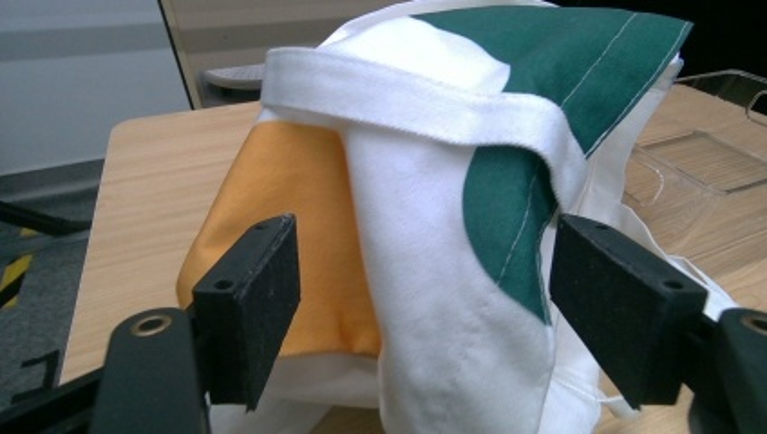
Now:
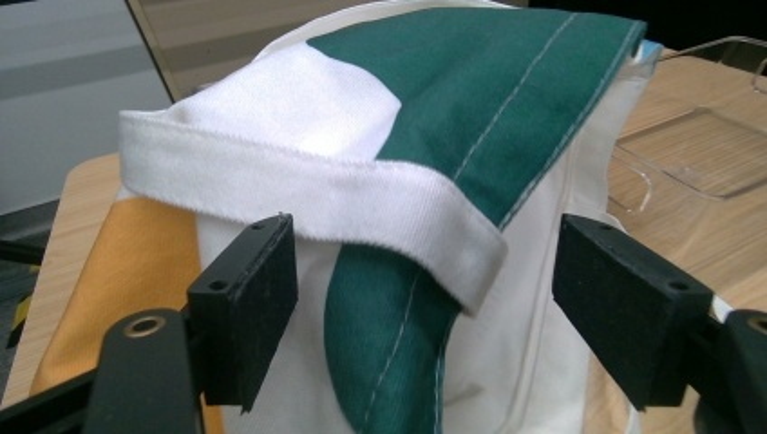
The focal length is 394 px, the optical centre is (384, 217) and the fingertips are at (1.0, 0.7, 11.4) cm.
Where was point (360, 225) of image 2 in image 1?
[501, 132]
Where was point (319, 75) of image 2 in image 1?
[431, 40]
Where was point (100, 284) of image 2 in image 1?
[244, 187]
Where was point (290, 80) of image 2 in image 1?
[409, 40]
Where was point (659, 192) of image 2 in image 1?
[670, 188]
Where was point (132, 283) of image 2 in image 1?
[268, 190]
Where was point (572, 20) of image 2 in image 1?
[637, 15]
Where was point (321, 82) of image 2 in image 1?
[434, 45]
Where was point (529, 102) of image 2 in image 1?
[608, 69]
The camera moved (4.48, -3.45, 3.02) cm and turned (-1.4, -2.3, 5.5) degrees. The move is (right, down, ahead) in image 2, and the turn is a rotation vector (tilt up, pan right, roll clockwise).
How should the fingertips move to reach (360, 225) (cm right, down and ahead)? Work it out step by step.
Match in image 1: (501, 132)
Lens distortion: small
Without the rotation = (501, 132) rotated by (1.4, 2.3, -5.5) degrees = (510, 109)
Shift in x = 510 − 360 = 150 px
Pixels from centre = 510 − 384 = 126 px
Depth = (focal length × move right − pixels from centre × move ahead) ÷ shift = (394 × 4.48 − 126 × 3.02) ÷ 150 = (1765.12 − 380.52) ÷ 150 = 1384.6 ÷ 150 = 9.2 cm
Right of the camera = (x − centre x) × depth ÷ focal length = (360 − 384) × 9.2 ÷ 394 = -0.6 cm
Down from the camera = (y − centre y) × depth ÷ focal length = (225 − 217) × 9.2 ÷ 394 = 0.2 cm
From the fingertips = (right, down, depth) − fingertips = (-0.6, 0.2, 9.2) − (1.0, 0.7, 11.4) = (-1.6, -0.5, -2.2) cm
Between the fingers? maybe
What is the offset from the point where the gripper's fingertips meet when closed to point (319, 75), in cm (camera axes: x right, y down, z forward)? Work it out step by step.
Match in image 1: (431, 40)
Lens distortion: small
Without the rotation = (431, 40) rotated by (1.4, 2.3, -5.5) degrees = (430, 23)
Shift in x = 430 − 319 = 111 px
Pixels from centre = 430 − 384 = 46 px
Depth = (focal length × move right − pixels from centre × move ahead) ÷ shift = (394 × 4.48 − 46 × 3.02) ÷ 111 = (1765.12 − 138.92) ÷ 111 = 1626.2 ÷ 111 = 14.7 cm
Right of the camera = (x − centre x) × depth ÷ focal length = (319 − 384) × 14.7 ÷ 394 = -2.4 cm
Down from the camera = (y − centre y) × depth ÷ focal length = (75 − 217) × 14.7 ÷ 394 = -5.3 cm
From the fingertips = (right, down, depth) − fingertips = (-2.4, -5.3, 14.7) − (1.0, 0.7, 11.4) = (-3.4, -6.0, 3.3) cm
Between the fingers? no
